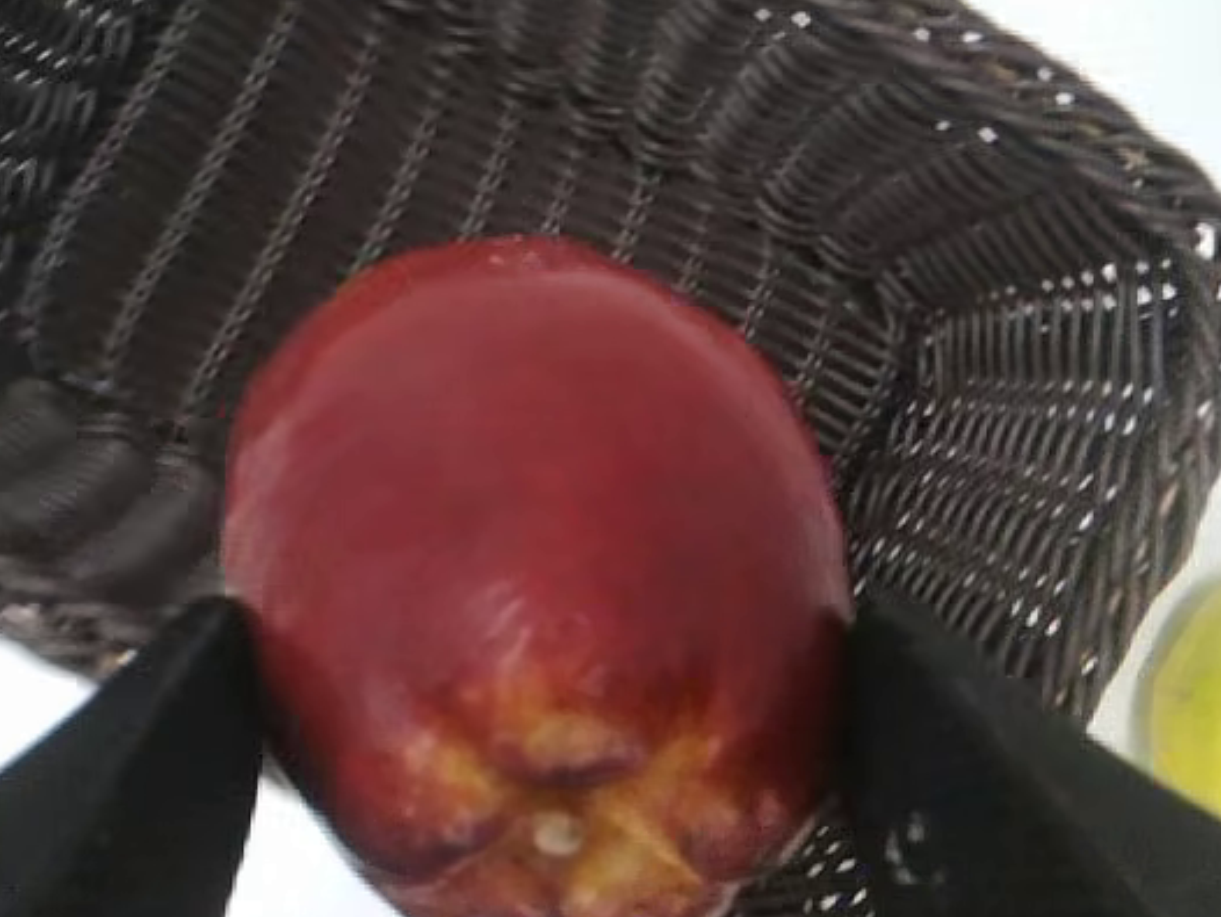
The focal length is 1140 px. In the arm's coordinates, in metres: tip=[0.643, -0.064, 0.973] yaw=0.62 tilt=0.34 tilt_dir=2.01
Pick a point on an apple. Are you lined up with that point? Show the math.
Apple: at (537, 562)
Spot straight below the gripper: (553, 689)
Error right in the picture ≈ -0.003 m
Error up in the picture ≈ 0.018 m
Picture right, in the arm's axes = (cos(yaw), sin(yaw)) = (cos(0.62), sin(0.62)) = (0.814, 0.581)
Picture up, in the arm's axes = (-sin(yaw), cos(yaw)) = (-0.581, 0.814)
Move = error right × picture right + error up × picture up = -0.003 × (0.814, 0.581) + 0.018 × (-0.581, 0.814) = (-0.013, 0.013) m
Target = tip + move = (0.643, -0.064) + (-0.013, 0.013) = (0.630, -0.051) m
Length of the move = √((-0.013)² + 0.013²) = 0.018 m
Lined up (within 0.02 m)? 0.018 < 0.02, so yes
